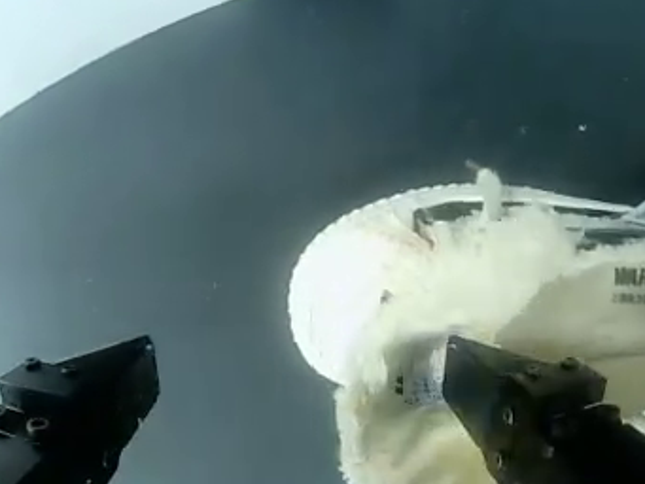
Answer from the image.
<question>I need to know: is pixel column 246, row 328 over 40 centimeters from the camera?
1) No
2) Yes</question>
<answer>1</answer>
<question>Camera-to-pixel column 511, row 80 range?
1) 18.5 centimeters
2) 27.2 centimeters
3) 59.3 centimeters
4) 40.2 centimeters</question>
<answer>1</answer>
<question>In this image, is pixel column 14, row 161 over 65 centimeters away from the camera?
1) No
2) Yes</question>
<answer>1</answer>
